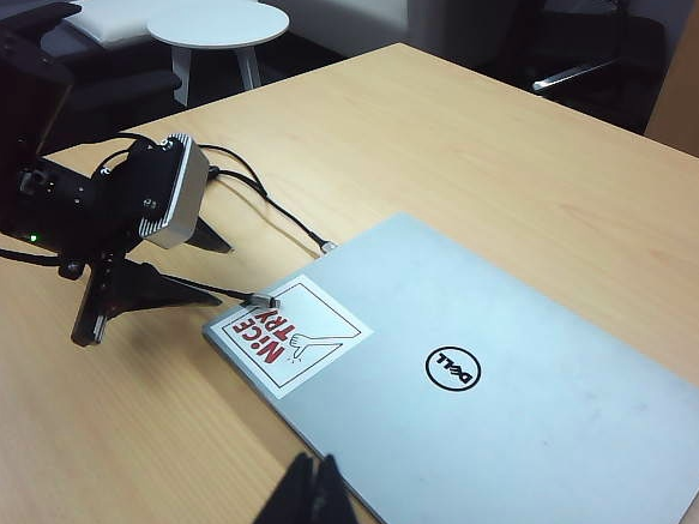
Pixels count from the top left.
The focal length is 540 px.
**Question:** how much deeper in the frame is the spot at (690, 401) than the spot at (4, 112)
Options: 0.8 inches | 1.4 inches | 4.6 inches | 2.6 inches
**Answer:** 2.6 inches

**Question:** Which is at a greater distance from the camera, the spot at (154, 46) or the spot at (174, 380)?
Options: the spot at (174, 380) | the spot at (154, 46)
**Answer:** the spot at (154, 46)

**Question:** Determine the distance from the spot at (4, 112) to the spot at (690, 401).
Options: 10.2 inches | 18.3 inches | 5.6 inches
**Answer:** 18.3 inches

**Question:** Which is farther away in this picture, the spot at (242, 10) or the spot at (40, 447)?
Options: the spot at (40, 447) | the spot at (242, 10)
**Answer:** the spot at (242, 10)

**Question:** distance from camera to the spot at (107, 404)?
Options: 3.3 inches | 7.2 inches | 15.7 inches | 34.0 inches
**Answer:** 15.7 inches

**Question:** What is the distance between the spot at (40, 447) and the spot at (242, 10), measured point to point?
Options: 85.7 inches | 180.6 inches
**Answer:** 85.7 inches

